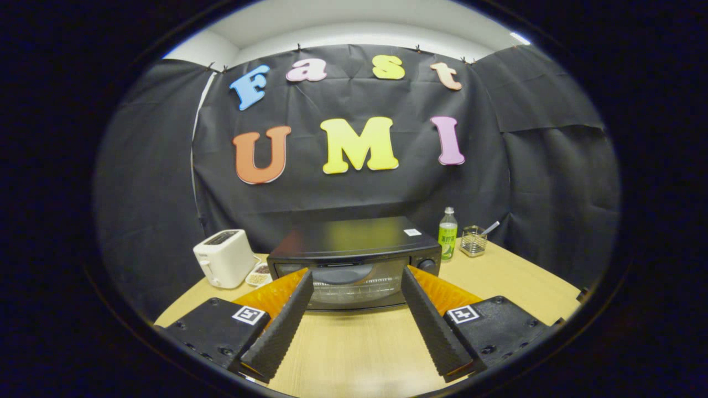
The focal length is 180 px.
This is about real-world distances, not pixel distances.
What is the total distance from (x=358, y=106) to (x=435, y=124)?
1.339ft

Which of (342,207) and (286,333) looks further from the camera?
(342,207)

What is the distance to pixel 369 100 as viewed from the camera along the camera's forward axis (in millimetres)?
793

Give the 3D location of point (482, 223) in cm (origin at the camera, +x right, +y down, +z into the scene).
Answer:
(67.3, 10.5, 82.1)

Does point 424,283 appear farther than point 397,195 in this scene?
No

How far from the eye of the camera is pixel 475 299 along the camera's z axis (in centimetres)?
7.9

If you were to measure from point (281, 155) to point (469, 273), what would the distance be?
89.9cm

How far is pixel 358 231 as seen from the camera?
388mm

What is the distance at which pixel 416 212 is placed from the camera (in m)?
0.798

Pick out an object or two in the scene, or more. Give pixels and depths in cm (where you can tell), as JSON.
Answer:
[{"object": "control knob", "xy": [426, 265], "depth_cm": 28.3}, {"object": "toaster oven", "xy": [354, 259], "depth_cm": 28.1}, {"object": "wooden table", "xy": [359, 343]}, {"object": "green bottle", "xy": [448, 235], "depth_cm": 48.8}, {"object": "white toaster", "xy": [224, 258], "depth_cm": 37.4}, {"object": "clear holder", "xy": [474, 240]}]

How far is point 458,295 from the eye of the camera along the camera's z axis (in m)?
0.088

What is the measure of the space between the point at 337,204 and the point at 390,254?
51.2 centimetres

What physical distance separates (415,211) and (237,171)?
2.883 ft

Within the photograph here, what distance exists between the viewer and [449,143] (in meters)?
0.786

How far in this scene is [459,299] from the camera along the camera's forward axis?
83 mm

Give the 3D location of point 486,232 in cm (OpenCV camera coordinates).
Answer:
(41.7, 9.8, 48.0)

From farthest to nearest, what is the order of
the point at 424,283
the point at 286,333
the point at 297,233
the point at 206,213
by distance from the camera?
the point at 206,213 > the point at 297,233 > the point at 424,283 > the point at 286,333

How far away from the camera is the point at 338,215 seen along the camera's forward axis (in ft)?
2.518
